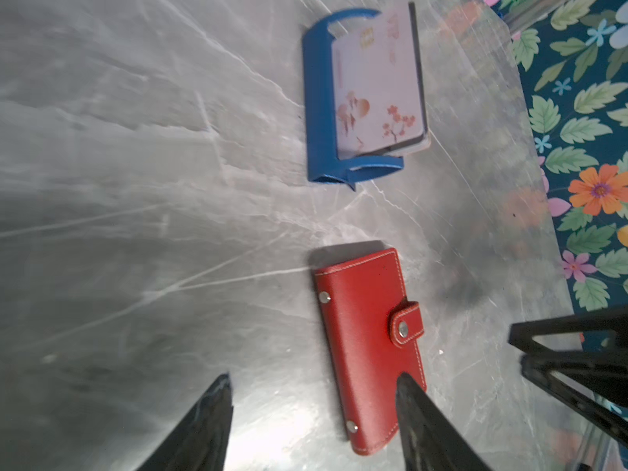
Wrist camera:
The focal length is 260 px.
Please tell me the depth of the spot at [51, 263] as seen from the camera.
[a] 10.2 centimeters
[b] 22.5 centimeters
a
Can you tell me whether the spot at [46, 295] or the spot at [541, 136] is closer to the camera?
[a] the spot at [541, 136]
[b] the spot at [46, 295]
b
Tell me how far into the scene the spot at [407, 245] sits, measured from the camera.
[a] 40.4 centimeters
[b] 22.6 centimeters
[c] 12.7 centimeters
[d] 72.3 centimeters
b
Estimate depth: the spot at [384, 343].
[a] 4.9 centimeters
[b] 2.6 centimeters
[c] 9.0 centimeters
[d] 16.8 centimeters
d
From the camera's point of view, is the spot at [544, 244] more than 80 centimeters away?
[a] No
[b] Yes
a
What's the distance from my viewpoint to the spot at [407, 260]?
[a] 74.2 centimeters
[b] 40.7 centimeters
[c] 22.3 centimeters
c
